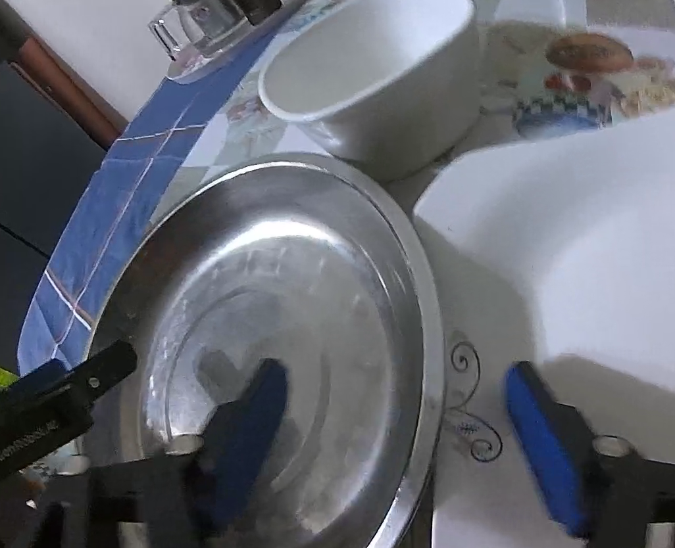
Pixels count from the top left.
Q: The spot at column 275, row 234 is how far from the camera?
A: 7.8 inches
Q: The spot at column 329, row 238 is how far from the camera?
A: 7.0 inches
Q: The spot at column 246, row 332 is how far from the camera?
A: 7.5 inches
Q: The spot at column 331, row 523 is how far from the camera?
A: 5.0 inches
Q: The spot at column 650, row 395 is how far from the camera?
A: 3.5 inches
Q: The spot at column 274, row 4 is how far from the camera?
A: 14.6 inches
